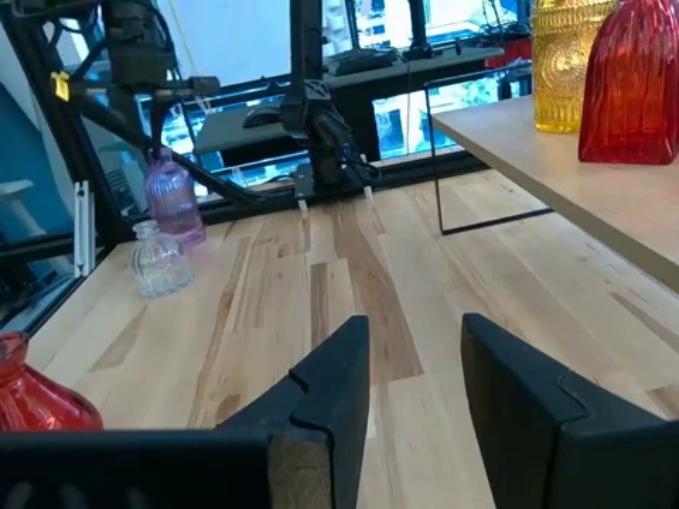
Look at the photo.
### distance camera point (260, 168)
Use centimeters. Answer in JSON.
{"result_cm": 103.5}

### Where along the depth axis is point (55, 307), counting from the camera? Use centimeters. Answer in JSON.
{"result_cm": 59.5}

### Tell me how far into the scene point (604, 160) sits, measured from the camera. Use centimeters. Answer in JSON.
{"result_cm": 26.5}

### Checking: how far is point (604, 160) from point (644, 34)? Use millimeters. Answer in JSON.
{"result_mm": 69}

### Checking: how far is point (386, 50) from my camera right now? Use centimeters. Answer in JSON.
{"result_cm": 123.6}

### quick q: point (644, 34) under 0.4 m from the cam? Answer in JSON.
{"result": true}

